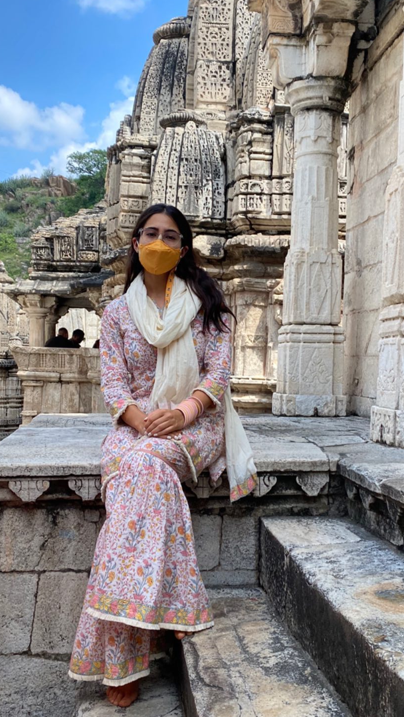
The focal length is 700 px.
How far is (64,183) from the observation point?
54232mm

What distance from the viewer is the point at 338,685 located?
1.66m

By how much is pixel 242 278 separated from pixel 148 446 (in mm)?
4724

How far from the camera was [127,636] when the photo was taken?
2036 millimetres

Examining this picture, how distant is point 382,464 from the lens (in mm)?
2631

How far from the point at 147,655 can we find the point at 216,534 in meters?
0.69

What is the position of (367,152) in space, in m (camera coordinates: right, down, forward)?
(1.31, -1.64, 5.50)

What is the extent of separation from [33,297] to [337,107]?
990cm

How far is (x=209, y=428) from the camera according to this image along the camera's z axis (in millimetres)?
2468

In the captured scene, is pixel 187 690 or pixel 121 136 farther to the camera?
pixel 121 136

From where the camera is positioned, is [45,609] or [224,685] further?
[45,609]

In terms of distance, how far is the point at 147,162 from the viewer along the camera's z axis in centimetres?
765

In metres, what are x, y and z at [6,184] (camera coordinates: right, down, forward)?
(-15.76, -14.04, 56.83)

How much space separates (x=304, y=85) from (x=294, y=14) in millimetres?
609

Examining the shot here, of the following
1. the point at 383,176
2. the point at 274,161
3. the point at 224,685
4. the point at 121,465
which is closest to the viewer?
the point at 224,685

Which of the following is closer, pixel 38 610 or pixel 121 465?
pixel 121 465

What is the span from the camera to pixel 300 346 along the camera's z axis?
5262 mm

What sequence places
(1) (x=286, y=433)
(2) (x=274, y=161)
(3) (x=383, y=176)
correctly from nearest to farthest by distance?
(1) (x=286, y=433)
(3) (x=383, y=176)
(2) (x=274, y=161)

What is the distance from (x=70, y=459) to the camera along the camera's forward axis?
2597 millimetres

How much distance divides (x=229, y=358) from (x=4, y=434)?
37.4ft

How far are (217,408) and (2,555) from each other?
3.16 feet

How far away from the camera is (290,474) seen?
2.72 meters

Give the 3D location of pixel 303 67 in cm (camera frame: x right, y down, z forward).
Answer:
(81, -232, 553)
